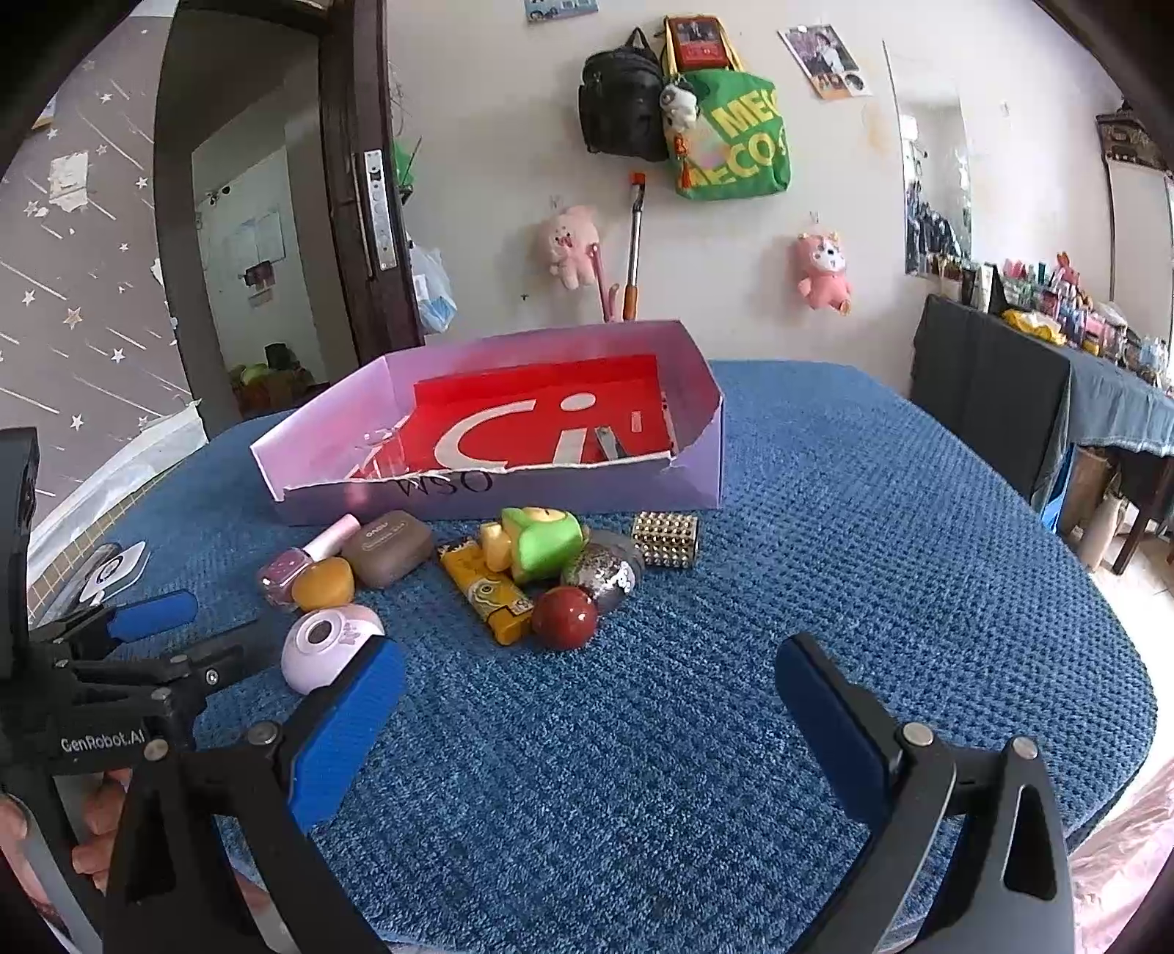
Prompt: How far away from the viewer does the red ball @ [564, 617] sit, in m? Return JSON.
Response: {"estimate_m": 0.170}

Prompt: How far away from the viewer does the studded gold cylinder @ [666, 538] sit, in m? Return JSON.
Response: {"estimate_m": 0.201}

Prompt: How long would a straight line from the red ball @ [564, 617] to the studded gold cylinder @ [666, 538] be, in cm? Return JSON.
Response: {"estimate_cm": 6.1}

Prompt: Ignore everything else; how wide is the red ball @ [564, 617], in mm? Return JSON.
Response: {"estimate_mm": 26}

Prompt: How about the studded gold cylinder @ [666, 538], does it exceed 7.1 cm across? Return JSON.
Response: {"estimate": false}

